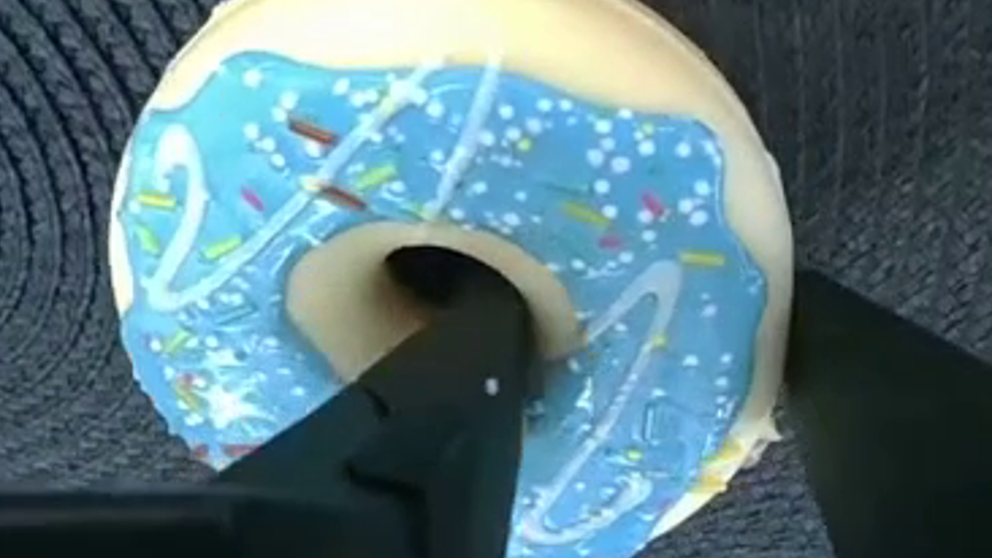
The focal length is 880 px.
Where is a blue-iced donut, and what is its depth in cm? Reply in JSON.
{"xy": [594, 239], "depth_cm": 9.0}
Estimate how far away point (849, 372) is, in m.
0.084
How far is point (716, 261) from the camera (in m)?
0.091
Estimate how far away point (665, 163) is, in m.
0.088
